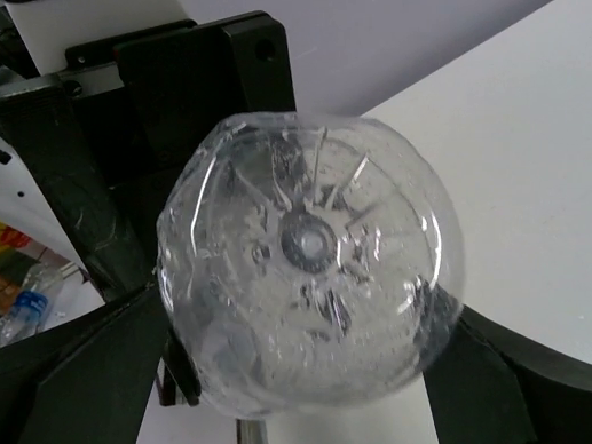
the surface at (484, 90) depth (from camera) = 660 mm
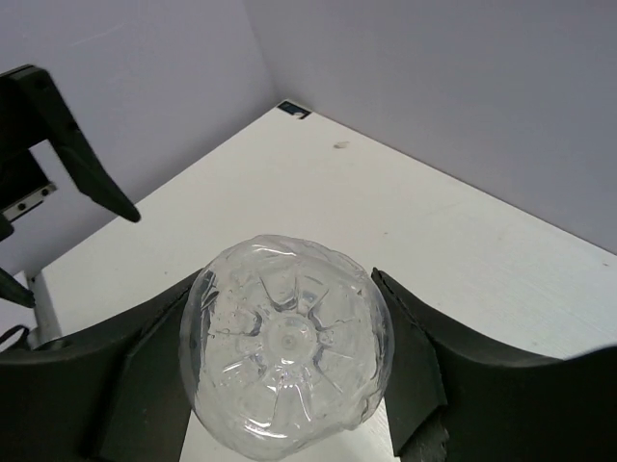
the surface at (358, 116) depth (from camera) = 780 mm
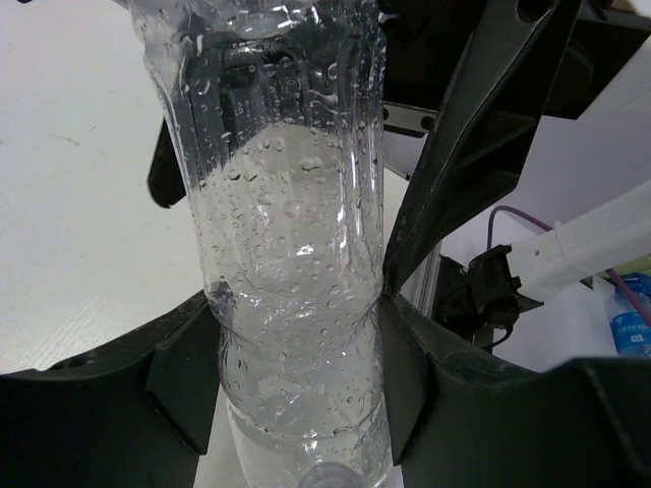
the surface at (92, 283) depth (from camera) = 412 mm
